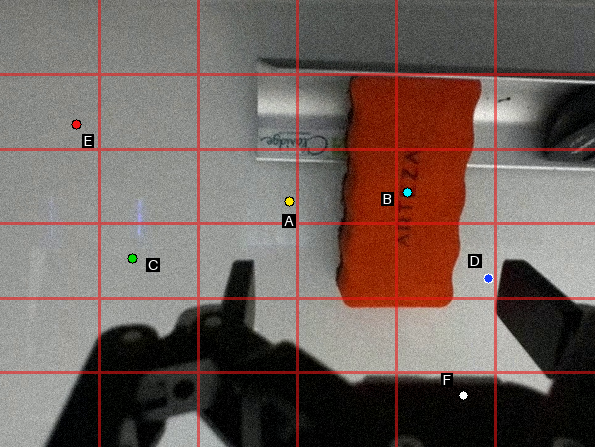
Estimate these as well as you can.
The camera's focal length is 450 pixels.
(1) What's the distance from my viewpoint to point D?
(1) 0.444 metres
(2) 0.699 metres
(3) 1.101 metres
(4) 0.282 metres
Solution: 4
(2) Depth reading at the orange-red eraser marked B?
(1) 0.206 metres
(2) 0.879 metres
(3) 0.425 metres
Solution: 1
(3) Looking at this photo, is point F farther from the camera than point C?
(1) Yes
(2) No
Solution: 2
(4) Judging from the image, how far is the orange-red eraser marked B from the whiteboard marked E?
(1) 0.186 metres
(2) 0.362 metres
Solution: 1
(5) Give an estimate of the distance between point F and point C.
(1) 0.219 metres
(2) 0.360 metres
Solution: 1
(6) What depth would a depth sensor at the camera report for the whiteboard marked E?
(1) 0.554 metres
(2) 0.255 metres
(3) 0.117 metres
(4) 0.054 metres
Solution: 2
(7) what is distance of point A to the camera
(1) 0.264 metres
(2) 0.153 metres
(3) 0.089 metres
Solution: 1
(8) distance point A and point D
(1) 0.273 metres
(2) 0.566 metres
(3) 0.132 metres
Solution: 3
